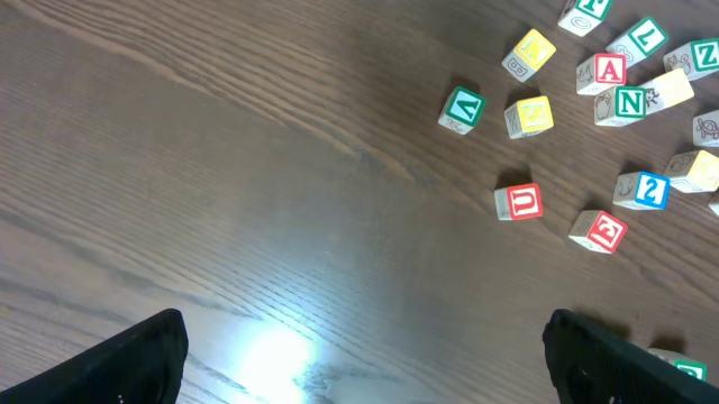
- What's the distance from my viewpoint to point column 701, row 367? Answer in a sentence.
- The camera's distance to point column 701, row 367 comes out to 33.1 cm.
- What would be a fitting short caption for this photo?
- Alphabet blocks scattered on a wooden table
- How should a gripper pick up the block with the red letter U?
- Close the jaws gently on two opposite sides of the block and lift it straight up.
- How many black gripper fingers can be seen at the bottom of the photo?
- There are two black gripper fingers.
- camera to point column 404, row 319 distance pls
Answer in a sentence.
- Point column 404, row 319 appears at a camera distance of 35.3 cm.
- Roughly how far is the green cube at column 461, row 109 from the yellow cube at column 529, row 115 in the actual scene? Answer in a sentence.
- The segment joining the green cube at column 461, row 109 and the yellow cube at column 529, row 115 has a length of 6.4 cm.
